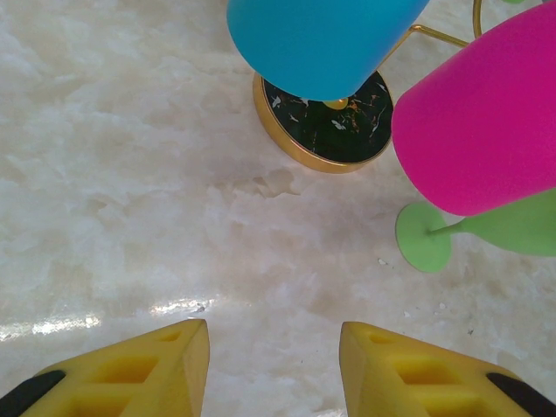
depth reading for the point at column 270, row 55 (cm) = 15.4
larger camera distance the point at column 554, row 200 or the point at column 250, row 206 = point at column 250, row 206
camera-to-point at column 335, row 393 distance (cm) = 28.1
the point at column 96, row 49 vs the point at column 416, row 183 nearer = point at column 416, row 183
